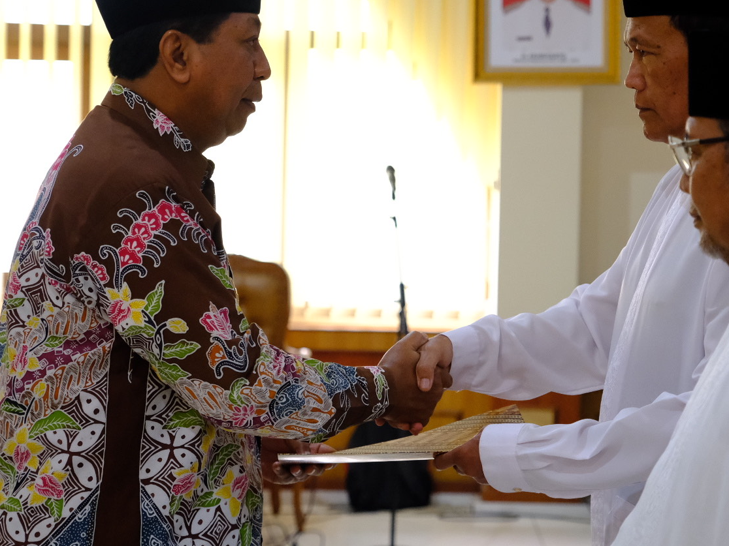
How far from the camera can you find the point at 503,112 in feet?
17.4

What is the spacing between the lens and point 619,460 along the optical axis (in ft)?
5.45

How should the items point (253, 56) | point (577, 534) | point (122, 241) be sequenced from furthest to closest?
point (577, 534)
point (253, 56)
point (122, 241)

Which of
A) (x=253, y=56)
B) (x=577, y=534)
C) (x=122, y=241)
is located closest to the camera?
(x=122, y=241)

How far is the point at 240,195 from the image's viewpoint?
19.0 feet

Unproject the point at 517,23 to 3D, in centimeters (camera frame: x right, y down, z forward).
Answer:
(77, -126, 527)

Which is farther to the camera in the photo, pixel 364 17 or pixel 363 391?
pixel 364 17

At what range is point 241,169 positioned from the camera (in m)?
5.78

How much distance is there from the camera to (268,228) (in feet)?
19.0

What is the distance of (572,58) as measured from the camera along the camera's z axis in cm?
522

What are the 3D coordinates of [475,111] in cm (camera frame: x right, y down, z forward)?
(59, -87, 562)

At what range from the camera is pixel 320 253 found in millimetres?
5763

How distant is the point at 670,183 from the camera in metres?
2.00

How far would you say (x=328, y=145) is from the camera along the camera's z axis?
574cm

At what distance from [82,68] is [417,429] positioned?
13.9 feet

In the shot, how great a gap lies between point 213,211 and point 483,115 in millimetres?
4226

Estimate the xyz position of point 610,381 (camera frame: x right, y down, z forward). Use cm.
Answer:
(44, 20, 188)

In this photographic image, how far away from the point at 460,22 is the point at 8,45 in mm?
2454

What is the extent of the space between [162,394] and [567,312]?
1041 mm

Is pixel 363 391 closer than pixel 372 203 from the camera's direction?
Yes

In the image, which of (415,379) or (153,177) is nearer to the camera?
(153,177)

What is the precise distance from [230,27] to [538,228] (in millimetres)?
3818

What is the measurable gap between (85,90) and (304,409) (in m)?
4.67
